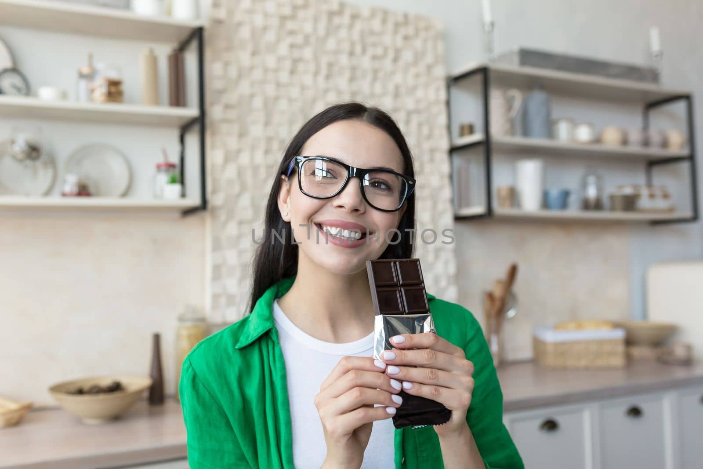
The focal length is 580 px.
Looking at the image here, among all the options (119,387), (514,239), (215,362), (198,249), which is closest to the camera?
(215,362)

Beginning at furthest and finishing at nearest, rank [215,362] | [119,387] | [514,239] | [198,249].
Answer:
[514,239] → [198,249] → [119,387] → [215,362]

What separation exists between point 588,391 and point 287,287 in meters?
1.46

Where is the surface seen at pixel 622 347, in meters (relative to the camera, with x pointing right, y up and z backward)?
(1.23, -0.51, -2.65)

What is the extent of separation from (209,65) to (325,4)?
1.88 ft

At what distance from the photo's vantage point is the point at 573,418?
86.4 inches

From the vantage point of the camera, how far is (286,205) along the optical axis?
47.0 inches

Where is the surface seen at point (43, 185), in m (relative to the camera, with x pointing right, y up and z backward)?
(-1.05, 0.17, -1.99)

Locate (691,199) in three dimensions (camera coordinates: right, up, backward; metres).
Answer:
(1.92, 0.20, -3.30)

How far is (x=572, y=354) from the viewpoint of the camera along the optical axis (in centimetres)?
262

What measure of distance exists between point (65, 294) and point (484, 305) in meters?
1.74

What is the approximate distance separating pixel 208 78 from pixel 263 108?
0.23 metres

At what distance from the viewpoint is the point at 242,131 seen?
7.45 feet

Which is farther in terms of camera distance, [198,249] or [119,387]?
[198,249]

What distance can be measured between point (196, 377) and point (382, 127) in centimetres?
58

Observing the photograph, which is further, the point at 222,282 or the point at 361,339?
the point at 222,282

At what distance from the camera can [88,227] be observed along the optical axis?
2.10 meters

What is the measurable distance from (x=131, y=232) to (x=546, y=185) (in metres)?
1.97

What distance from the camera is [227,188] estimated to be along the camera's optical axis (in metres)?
2.23

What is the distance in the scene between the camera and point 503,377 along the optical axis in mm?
2416

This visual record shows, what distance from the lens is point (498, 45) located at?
2.86 m

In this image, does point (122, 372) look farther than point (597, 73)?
No

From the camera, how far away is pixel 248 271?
218cm
